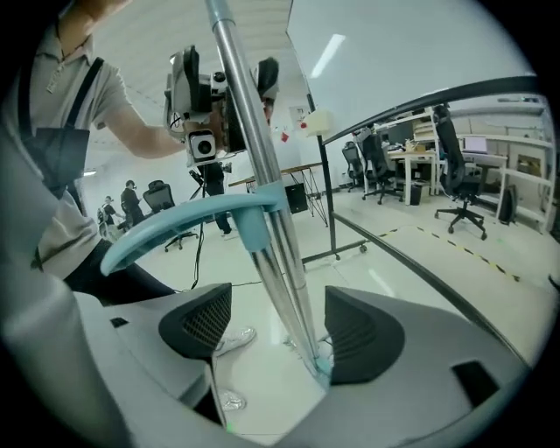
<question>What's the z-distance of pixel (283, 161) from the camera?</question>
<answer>2.376 meters</answer>
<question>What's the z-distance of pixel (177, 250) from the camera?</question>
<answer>1.926 meters</answer>
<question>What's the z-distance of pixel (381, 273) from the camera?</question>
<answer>0.700 meters</answer>
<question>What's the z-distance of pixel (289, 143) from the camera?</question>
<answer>2.292 meters</answer>
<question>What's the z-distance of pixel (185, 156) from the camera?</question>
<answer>2.442 meters</answer>
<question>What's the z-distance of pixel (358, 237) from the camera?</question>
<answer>1.154 meters</answer>
